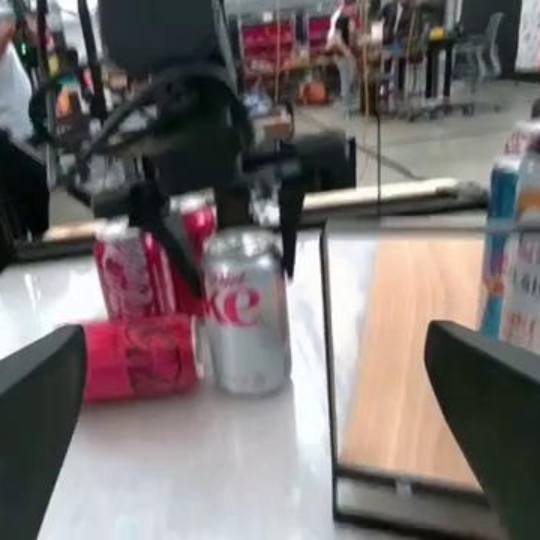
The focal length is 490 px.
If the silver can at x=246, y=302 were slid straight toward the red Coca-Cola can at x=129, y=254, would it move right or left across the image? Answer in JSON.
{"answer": "left"}
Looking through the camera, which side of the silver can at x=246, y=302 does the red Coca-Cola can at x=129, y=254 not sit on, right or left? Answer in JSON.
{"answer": "right"}
